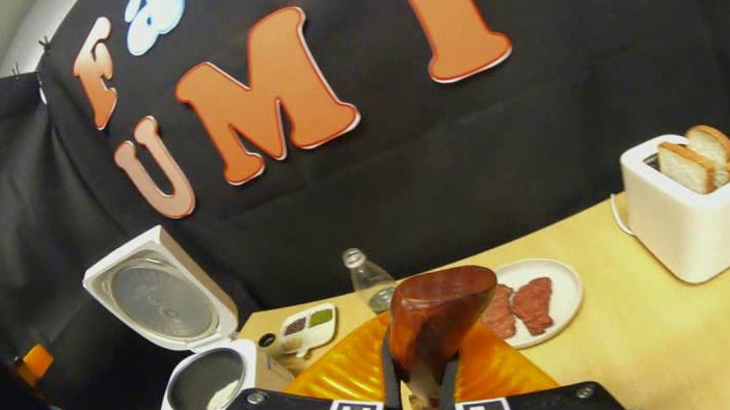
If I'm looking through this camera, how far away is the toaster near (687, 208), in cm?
Its depth is about 24.6 cm.
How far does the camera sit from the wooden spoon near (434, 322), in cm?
The depth is 9.1 cm.
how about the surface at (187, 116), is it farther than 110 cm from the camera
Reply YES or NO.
NO.
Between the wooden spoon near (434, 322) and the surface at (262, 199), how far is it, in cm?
Somewhere around 73.9 cm.
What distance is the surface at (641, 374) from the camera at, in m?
It's roughly 0.241 m from the lens.
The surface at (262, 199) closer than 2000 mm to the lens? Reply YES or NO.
YES.
